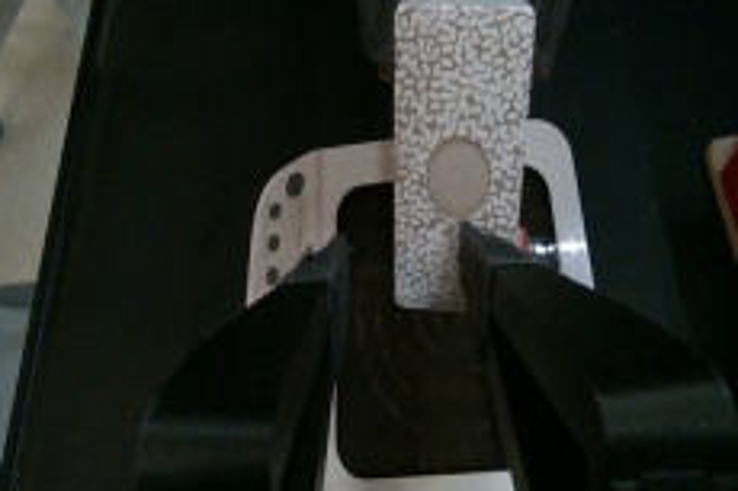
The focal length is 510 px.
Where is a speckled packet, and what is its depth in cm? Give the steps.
Pixel: (466, 107)
Edge pixels: (396, 150), (521, 150)
Size in the image = 521 - 396 = 125 px
True size: about 3.6 cm
Distance = focal length * true size / size in the image = 510 * 3.6 / 125 = 14.7 cm
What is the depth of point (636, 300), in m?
0.255
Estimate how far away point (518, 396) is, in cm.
11.4
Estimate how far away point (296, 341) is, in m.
0.090
